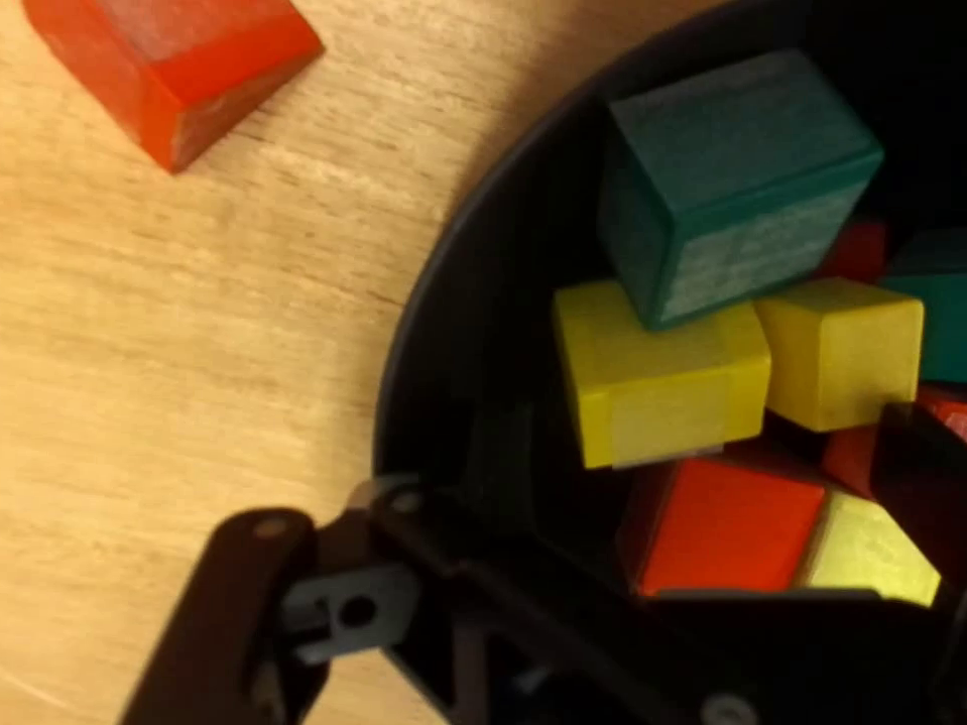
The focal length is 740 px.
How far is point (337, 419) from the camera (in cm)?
19.0
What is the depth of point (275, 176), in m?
0.170
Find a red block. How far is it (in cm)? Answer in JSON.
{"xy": [739, 529], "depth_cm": 17.4}
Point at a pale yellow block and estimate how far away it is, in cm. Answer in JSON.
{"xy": [871, 553], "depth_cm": 17.5}
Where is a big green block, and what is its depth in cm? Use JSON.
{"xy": [739, 192], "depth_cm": 12.3}
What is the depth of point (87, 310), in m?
0.175
